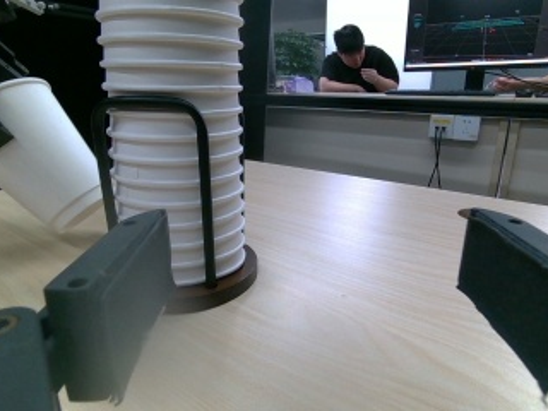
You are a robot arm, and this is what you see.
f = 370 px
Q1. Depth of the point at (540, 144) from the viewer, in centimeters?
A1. ~119.2cm.

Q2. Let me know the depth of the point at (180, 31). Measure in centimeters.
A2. ~20.0cm.

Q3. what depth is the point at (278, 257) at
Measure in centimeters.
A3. ~30.9cm.

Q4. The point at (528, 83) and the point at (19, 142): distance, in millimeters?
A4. ~1694mm.

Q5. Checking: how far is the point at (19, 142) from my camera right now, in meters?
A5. ~0.289m.

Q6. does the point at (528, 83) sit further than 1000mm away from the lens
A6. Yes.

